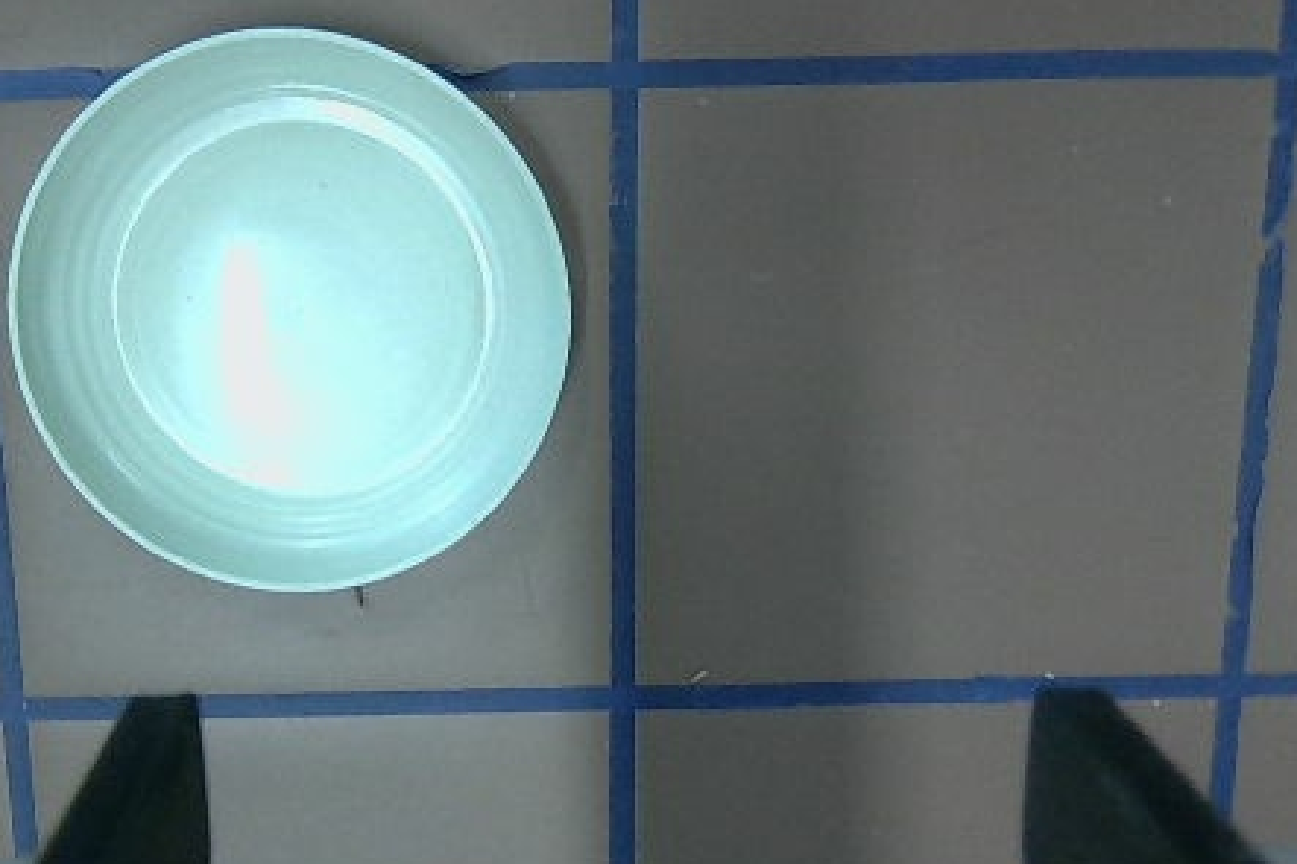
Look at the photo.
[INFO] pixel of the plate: (291, 308)
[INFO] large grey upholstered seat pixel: Large grey upholstered seat not visible.
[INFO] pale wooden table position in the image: Pale wooden table not found.
